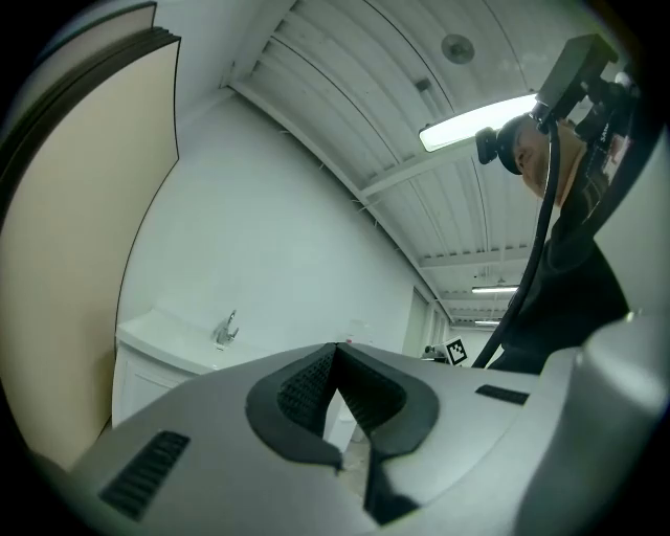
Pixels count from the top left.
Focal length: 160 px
Out of pixel <409, 303> and pixel <379, 243>, closest to the camera is pixel <379, 243>.
The offset in depth of pixel <388, 296> relative to pixel <300, 213> is 3.1ft.
In the comparison between pixel <216, 252> and pixel <292, 133>, the closer to the camera is pixel <216, 252>.
The depth of pixel <255, 354> is 3.7ft.
